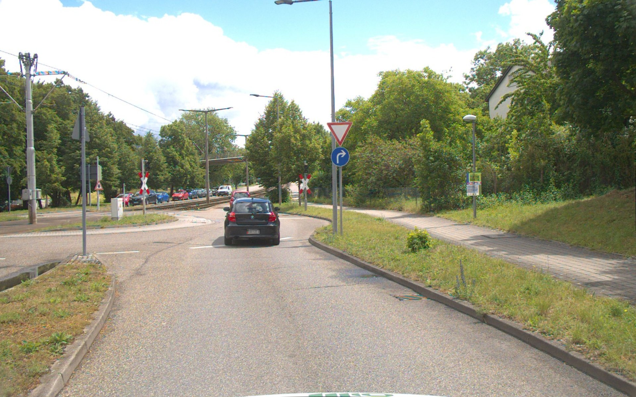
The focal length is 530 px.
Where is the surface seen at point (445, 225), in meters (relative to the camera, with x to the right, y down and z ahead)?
(4.63, 1.09, 20.31)

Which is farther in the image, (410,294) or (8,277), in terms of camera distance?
(8,277)

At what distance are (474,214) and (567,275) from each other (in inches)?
567

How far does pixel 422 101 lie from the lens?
4176cm

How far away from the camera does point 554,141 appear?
26302 mm

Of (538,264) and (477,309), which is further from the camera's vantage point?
(538,264)

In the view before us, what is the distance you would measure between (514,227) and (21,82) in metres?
63.6

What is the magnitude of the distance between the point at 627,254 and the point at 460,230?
7280 millimetres

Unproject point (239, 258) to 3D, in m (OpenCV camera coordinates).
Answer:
(-2.11, 1.52, 13.48)

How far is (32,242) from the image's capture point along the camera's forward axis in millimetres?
17492

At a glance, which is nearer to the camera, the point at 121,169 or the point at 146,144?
the point at 121,169

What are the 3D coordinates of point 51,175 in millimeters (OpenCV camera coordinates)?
(-24859, -1696, 48963)

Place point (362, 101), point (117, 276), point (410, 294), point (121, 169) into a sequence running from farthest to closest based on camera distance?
point (121, 169)
point (362, 101)
point (117, 276)
point (410, 294)

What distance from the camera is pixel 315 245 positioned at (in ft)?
53.3

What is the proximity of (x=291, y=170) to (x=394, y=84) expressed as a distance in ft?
34.2

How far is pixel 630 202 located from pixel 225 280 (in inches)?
477

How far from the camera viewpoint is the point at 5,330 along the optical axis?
5.41m

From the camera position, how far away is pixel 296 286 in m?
9.32

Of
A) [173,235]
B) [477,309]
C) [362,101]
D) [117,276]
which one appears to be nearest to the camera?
[477,309]

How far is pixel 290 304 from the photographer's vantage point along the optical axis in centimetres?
775

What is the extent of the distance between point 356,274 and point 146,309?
4488 mm

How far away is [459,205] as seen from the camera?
26.6 meters

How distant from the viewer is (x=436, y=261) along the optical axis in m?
10.4
